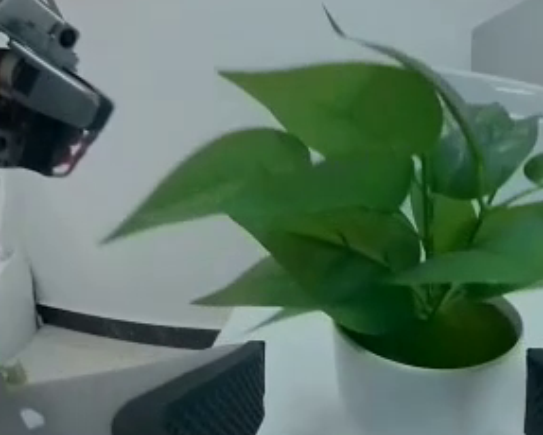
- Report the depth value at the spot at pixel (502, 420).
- 10.9 centimeters.
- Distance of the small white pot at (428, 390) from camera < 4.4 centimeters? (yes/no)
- No.
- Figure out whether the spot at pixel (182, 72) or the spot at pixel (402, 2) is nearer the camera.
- The spot at pixel (402, 2).
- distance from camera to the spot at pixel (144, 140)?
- 127.2 centimeters.
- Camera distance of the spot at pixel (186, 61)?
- 117.5 centimeters.
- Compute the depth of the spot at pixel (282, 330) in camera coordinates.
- 25.3 centimeters.
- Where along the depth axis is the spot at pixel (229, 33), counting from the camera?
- 111.7 centimeters.
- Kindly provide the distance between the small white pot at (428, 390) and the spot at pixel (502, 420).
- 9.3 centimeters.
